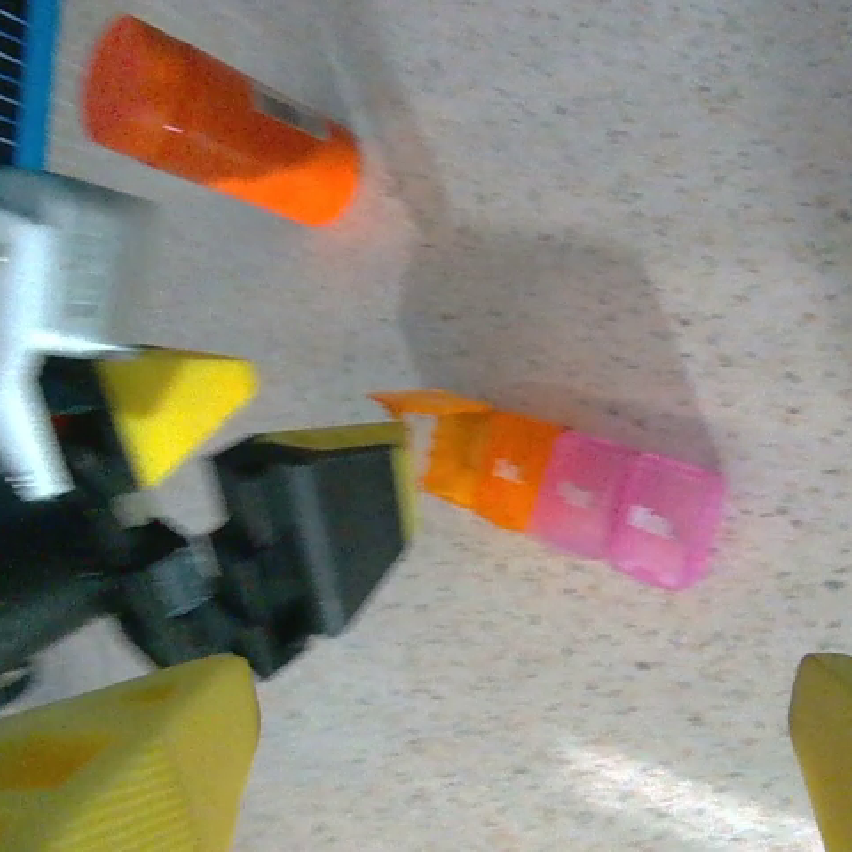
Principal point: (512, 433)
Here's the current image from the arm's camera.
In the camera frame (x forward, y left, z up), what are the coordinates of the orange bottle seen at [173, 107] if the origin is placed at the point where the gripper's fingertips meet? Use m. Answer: 0.174, 0.133, 0.161
